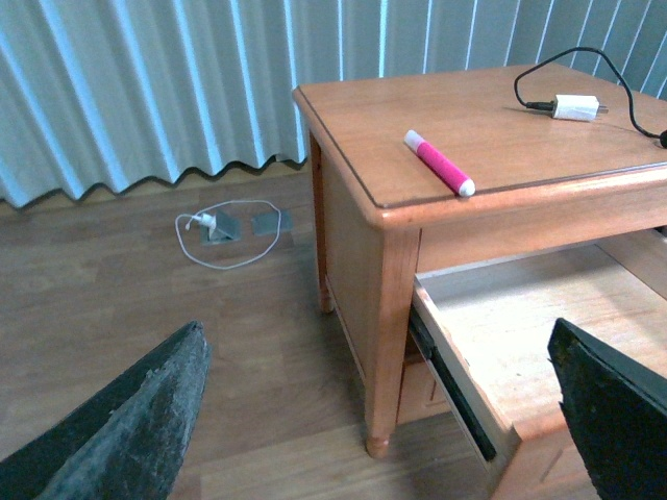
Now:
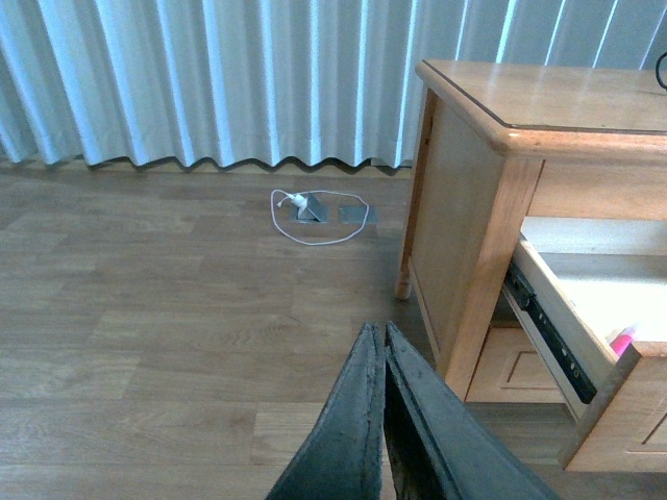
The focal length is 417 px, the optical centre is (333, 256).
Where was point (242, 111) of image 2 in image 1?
[125, 132]
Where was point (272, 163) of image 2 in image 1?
[172, 179]
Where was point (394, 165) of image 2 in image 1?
[299, 160]
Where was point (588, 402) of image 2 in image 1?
[490, 461]
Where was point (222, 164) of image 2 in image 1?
[116, 189]
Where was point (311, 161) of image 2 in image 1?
[212, 171]
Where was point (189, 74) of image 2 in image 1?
[52, 101]
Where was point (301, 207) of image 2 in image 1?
[211, 227]
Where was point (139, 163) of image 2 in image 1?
[19, 203]
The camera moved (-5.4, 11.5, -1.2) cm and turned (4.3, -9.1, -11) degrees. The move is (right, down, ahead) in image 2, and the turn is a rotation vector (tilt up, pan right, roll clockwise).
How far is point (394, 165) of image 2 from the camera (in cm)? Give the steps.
Same point in image 1: (299, 160)
Lens distortion: small
Without the rotation = (299, 160) rotated by (-4.3, 9.1, 11) degrees = (381, 194)
Shift in y = 194 − 165 = 29 px
Pixels from centre = 194 − 256 = -62 px
Depth = (focal length × move down − pixels from centre × move ahead) / shift = (417 × 11.5 − (-62) × (-1.2)) / 29 = (4795.5 − 74.4) / 29 = 4721.1 / 29 = 162.8 cm
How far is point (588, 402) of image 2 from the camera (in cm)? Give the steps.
Same point in image 1: (490, 461)
Lens distortion: small
Without the rotation = (490, 461) rotated by (-4.3, 9.1, 11) degrees = (528, 555)
Shift in y = 555 − 402 = 153 px
Pixels from centre = 555 − 256 = 299 px
Depth = (focal length × move down − pixels from centre × move ahead) / shift = (417 × 11.5 − 299 × (-1.2)) / 153 = (4795.5 − (-358.8)) / 153 = 5154.3 / 153 = 33.7 cm
